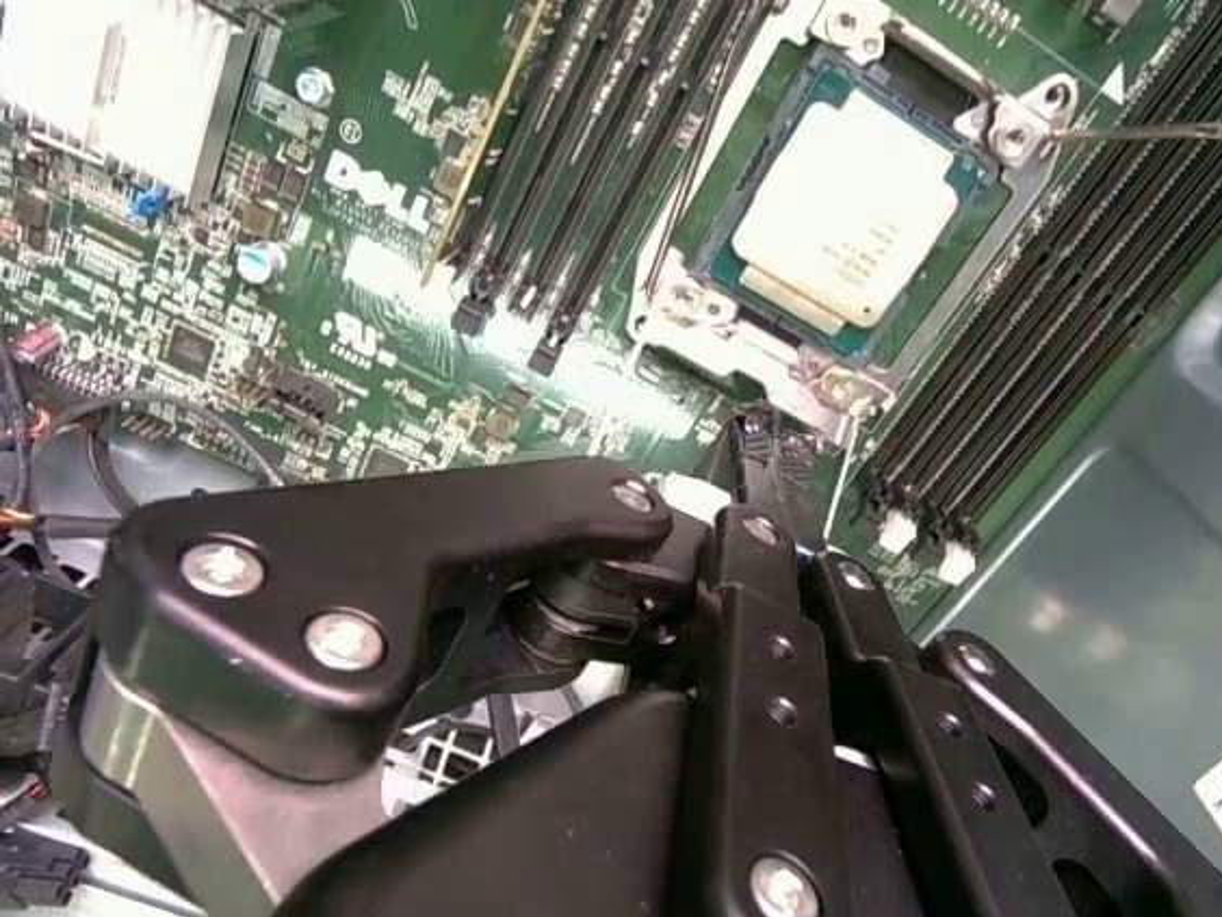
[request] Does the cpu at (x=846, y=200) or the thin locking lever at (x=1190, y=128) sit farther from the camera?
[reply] The cpu sits farther back.
